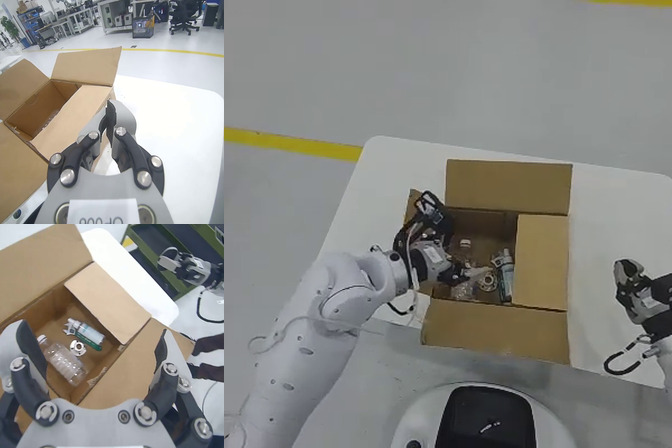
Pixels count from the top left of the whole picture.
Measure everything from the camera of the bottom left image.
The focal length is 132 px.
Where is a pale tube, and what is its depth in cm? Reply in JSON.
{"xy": [89, 332], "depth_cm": 44.3}
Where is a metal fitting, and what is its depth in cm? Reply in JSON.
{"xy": [77, 347], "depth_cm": 44.4}
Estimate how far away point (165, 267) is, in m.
0.321
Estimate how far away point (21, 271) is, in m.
0.282
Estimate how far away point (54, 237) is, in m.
0.308
